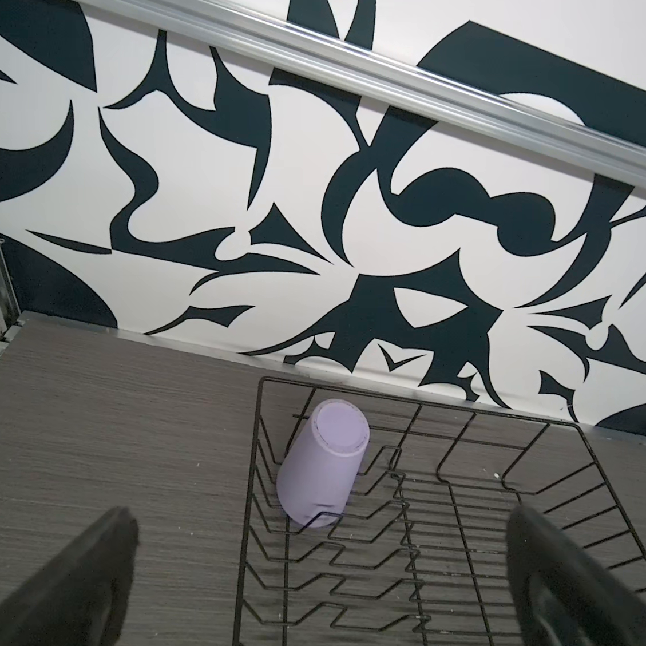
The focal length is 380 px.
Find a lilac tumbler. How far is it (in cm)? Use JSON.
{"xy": [316, 478], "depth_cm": 37.6}
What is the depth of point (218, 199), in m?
0.461
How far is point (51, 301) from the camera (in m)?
0.555
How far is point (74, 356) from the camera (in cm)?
51.3
